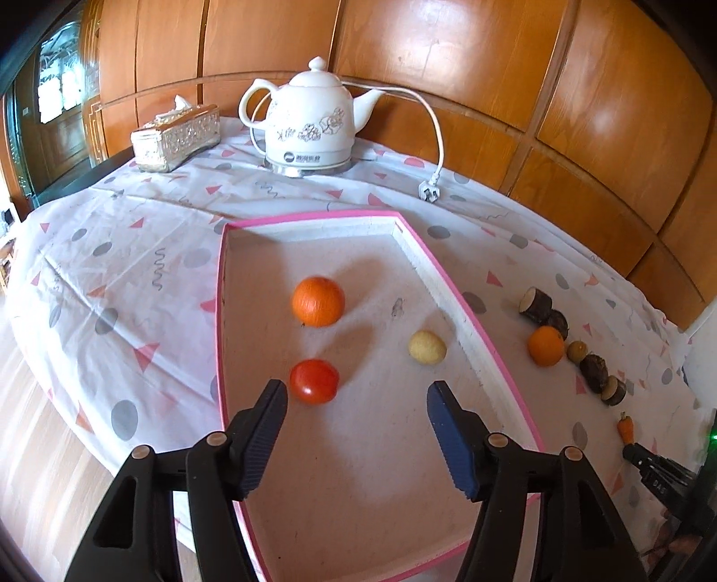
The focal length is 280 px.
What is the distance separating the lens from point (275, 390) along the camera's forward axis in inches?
4.10

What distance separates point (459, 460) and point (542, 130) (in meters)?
0.518

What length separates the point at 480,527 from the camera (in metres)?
0.043

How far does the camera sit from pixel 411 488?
142 mm

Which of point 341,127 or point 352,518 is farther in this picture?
point 341,127

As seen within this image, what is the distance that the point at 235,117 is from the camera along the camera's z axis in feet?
1.616

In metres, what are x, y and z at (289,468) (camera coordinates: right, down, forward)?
(-0.039, 0.092, 0.140)

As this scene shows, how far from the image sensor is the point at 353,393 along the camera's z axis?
17.9 cm

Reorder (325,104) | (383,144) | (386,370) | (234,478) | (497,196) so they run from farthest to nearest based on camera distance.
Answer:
(383,144), (497,196), (325,104), (386,370), (234,478)

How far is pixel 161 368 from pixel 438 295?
23.7 cm

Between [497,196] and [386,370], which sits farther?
[497,196]

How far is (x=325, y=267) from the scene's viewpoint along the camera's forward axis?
250 mm

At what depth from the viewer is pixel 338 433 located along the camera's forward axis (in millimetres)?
159

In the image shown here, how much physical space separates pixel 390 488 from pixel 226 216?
31.9cm

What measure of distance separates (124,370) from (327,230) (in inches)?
9.12

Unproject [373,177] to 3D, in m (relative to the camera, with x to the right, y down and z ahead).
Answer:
(0.029, -0.218, 0.406)

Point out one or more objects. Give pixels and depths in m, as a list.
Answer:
- tissue box (175, 137): 0.341 m
- white kettle (308, 127): 0.320 m
- red tomato (313, 381): 0.156 m
- patterned tablecloth (135, 251): 0.234 m
- pink-rimmed tray (465, 331): 0.211 m
- small yellowish fruit (427, 348): 0.189 m

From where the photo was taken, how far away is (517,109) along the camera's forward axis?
12.08 inches
